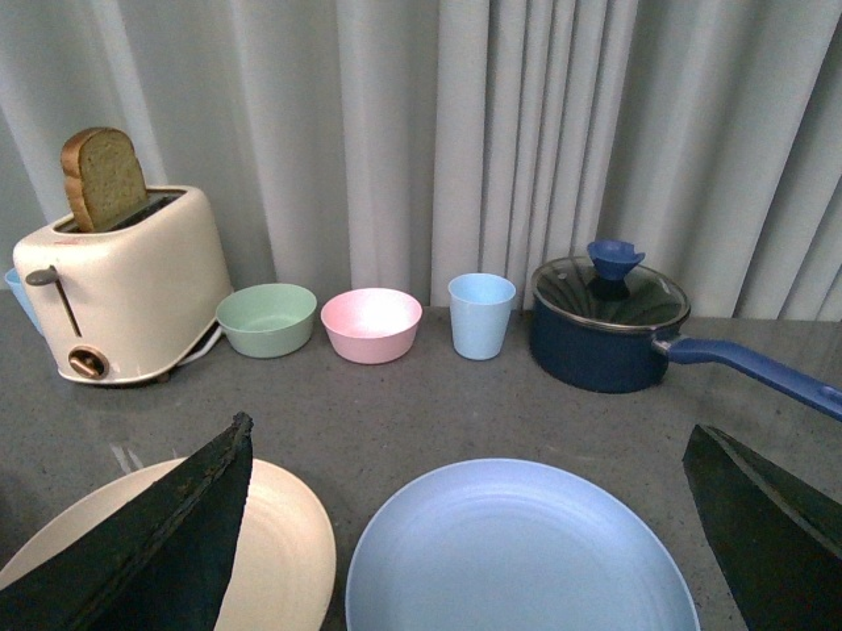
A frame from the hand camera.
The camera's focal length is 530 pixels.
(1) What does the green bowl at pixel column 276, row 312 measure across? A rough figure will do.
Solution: approx. 11 centimeters
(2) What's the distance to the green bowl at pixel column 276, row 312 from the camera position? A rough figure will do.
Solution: approx. 69 centimeters
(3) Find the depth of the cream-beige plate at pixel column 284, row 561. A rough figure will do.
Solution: approx. 37 centimeters
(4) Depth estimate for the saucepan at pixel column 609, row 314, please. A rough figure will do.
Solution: approx. 53 centimeters
